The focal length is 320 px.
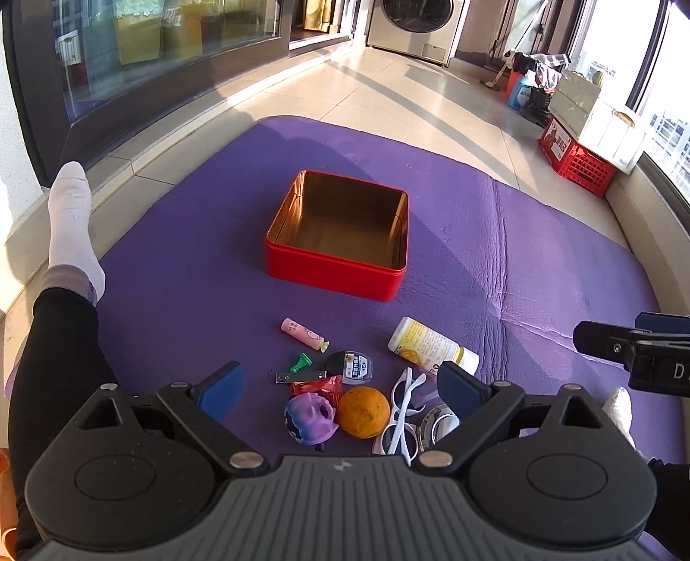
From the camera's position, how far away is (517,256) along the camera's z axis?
21.78 inches

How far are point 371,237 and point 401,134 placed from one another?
0.492 metres

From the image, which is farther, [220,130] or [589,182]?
[589,182]

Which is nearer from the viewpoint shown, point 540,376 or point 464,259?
point 540,376

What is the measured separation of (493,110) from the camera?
50.98 inches

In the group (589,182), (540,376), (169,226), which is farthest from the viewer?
(589,182)

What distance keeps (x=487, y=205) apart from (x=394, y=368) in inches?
17.98

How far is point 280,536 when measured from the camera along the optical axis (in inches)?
1.59

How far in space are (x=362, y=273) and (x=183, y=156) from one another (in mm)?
541

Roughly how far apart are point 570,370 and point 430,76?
1755 millimetres

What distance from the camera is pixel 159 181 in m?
0.576

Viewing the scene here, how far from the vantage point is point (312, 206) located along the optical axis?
0.542 m

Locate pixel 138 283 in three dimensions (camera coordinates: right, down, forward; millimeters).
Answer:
(-292, -7, 400)

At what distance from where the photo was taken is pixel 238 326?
0.386 metres

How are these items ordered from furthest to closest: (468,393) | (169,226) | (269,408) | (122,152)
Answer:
(122,152), (169,226), (269,408), (468,393)

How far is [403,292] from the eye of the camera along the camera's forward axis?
1.497ft

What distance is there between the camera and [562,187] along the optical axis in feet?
2.834

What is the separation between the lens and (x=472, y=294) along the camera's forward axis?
471 millimetres

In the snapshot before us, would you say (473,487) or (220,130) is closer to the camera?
(473,487)

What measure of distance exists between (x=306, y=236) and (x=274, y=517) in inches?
18.72

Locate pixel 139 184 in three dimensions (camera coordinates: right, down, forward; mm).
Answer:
(-429, -220, 564)

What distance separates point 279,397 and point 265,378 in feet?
0.092

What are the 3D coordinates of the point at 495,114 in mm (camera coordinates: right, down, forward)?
(729, -821, 1240)
